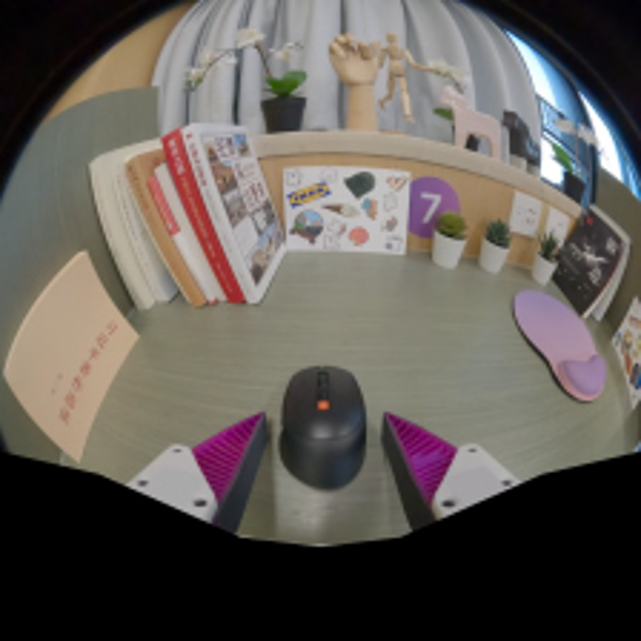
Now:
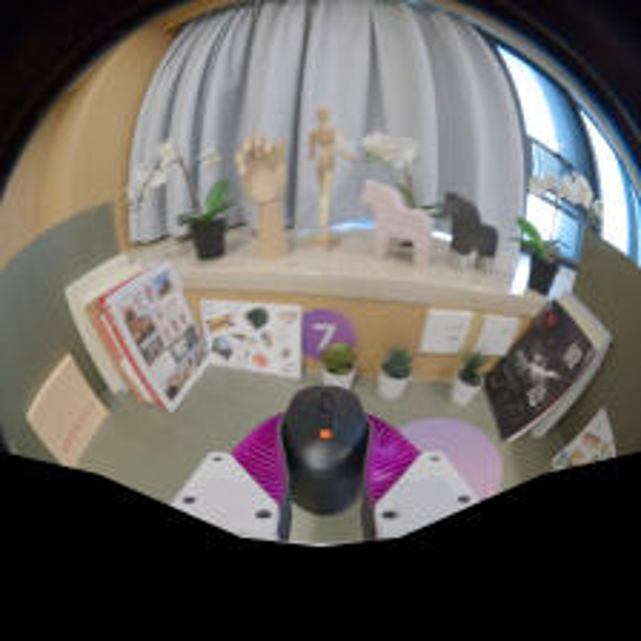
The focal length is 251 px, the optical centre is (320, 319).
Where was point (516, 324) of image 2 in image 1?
[567, 221]
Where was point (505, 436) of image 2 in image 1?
[580, 313]
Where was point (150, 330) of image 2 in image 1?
[232, 184]
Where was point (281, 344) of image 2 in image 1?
[387, 214]
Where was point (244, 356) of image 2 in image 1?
[339, 232]
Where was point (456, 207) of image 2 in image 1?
[513, 121]
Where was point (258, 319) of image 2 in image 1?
[361, 186]
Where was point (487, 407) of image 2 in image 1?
[559, 290]
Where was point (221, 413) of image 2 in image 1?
[332, 292]
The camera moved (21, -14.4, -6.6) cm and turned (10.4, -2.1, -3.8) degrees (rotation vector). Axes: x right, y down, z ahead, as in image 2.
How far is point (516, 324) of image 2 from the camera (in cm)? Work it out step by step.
Match in image 1: (567, 221)
Lens distortion: too large to triangulate
Estimated depth ≈ 38.3 cm
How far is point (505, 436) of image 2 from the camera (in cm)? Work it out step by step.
Match in image 1: (580, 313)
Lens distortion: too large to triangulate
Estimated depth ≈ 32.3 cm
